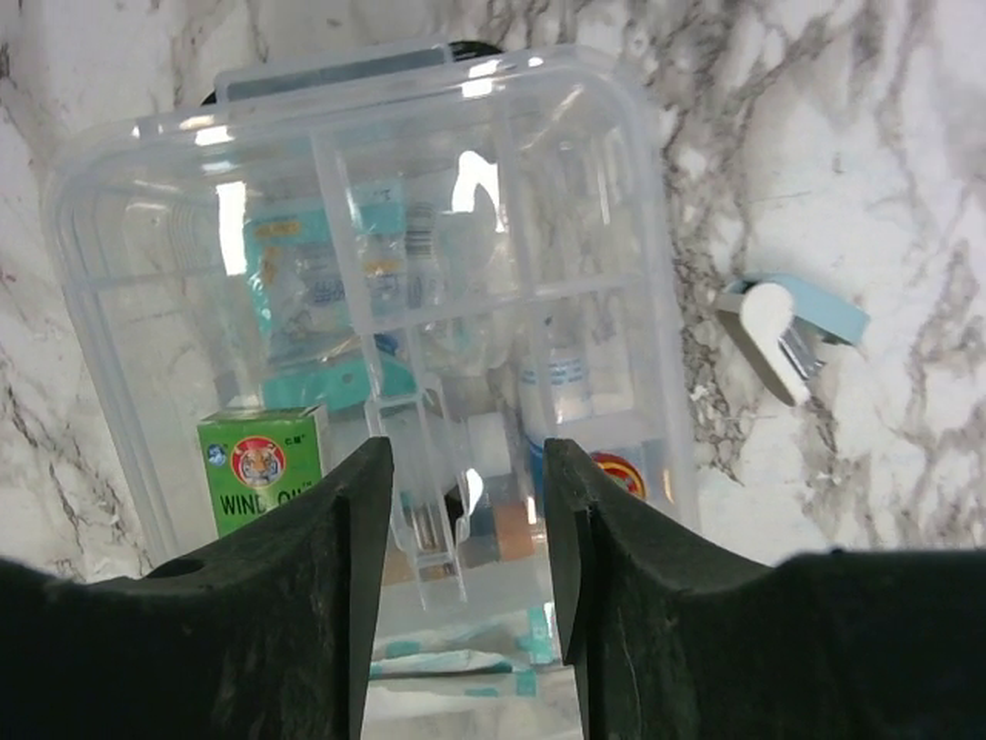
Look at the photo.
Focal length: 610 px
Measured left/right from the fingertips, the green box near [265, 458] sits 2.3 inches to the left.
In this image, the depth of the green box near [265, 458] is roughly 6.7 inches.
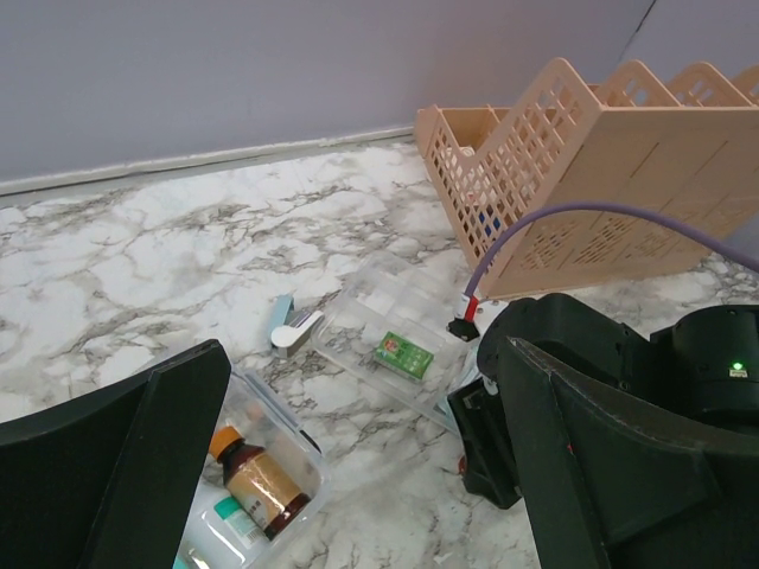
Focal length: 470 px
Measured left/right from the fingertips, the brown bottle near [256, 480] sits 3.8 inches to the left.
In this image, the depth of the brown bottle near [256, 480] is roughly 14.9 inches.
